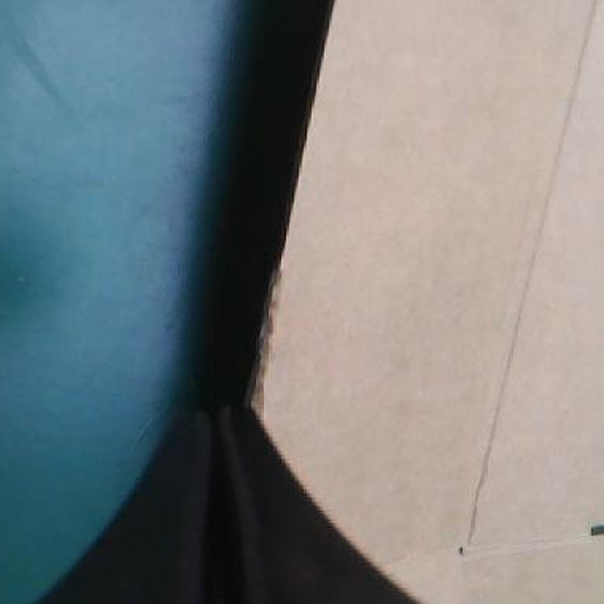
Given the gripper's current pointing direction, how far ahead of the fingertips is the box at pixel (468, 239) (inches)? 4.3
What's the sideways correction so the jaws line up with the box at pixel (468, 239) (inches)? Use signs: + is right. +2.9
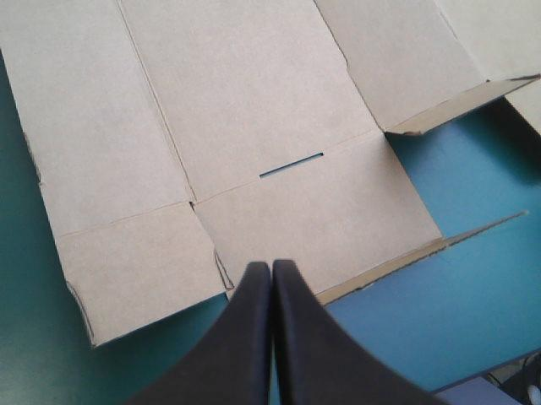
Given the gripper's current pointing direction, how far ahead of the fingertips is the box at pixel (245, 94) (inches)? 10.0
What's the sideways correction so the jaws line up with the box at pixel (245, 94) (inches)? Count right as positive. -0.7
